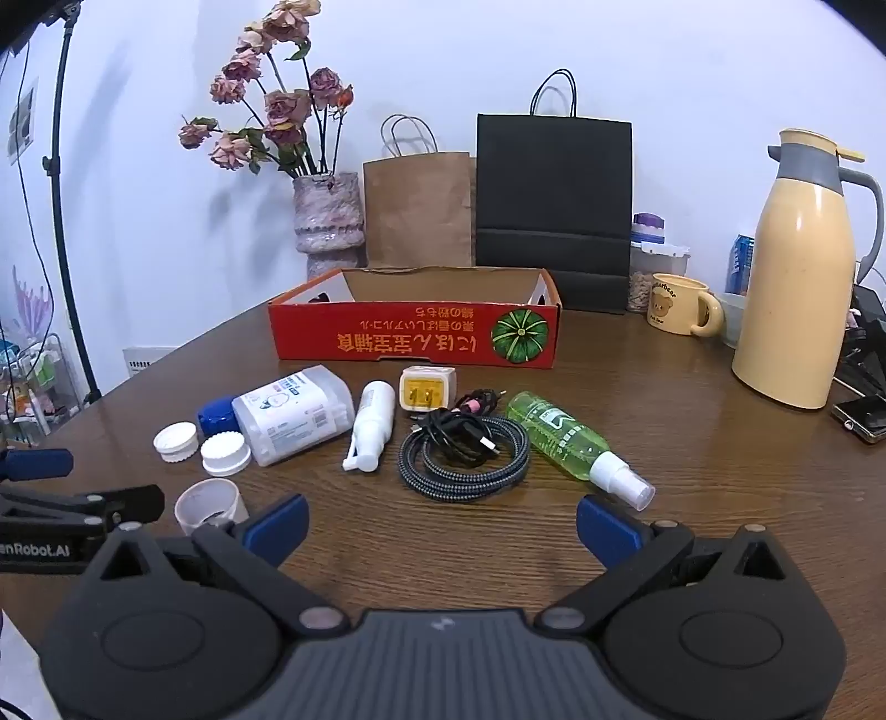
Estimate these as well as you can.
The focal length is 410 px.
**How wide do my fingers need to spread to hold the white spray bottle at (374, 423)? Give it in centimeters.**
Around 3 centimeters.

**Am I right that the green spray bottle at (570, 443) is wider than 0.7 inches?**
Yes.

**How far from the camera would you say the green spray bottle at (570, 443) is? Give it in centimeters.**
Around 26 centimeters.

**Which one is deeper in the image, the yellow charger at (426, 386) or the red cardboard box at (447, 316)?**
The red cardboard box.

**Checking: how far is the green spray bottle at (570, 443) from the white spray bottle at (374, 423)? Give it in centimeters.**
Around 14 centimeters.

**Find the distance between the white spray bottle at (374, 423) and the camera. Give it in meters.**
Around 0.29 meters.

